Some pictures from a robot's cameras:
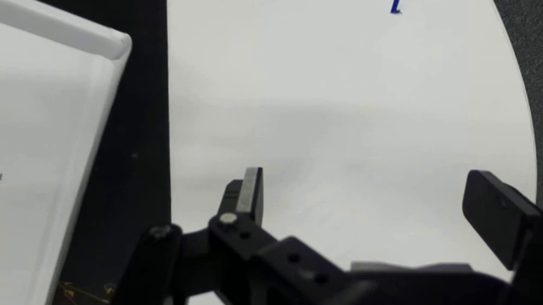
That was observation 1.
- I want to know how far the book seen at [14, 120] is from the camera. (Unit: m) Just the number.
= 0.167
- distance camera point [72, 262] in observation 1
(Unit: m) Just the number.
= 0.276
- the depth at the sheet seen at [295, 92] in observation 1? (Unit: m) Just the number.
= 0.223
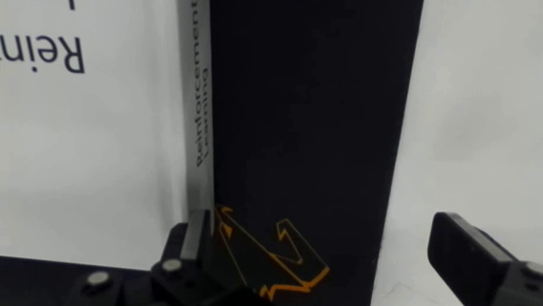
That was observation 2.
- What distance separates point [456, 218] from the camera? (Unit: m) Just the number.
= 0.153
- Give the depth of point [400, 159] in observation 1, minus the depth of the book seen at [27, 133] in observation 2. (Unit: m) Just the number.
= 0.130
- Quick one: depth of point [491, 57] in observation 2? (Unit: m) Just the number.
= 0.159
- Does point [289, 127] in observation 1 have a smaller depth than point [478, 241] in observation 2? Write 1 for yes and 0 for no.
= 0
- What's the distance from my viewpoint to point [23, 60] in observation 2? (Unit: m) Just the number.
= 0.128
